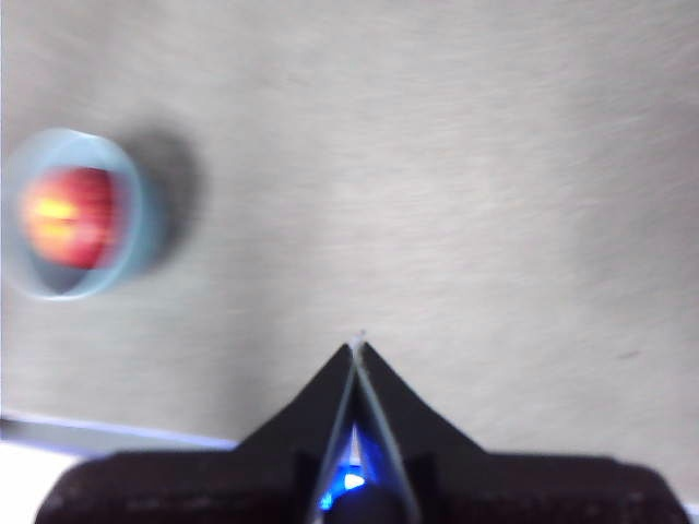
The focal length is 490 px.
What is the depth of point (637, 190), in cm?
26.8
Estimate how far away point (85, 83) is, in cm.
43.4
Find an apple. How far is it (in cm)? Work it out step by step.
Pixel: (69, 204)
Edge pixels: (69, 167), (69, 265)
Span in pixels = 265 − 167 = 98 px
Actual span ≈ 6.8 cm
Distance from the camera = focal length × actual span / span in pixels = 490 × 6.8 / 98 = 34.0 cm
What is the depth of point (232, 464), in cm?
5.6
